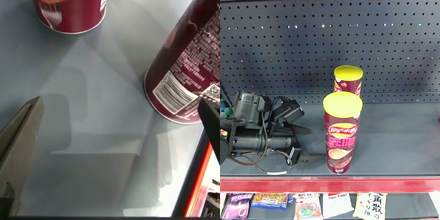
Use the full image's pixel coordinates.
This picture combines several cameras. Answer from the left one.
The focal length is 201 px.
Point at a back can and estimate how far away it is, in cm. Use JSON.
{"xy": [71, 15], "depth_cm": 15.0}
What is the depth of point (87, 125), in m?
0.15
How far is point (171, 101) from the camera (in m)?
0.14
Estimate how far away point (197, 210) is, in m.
0.14
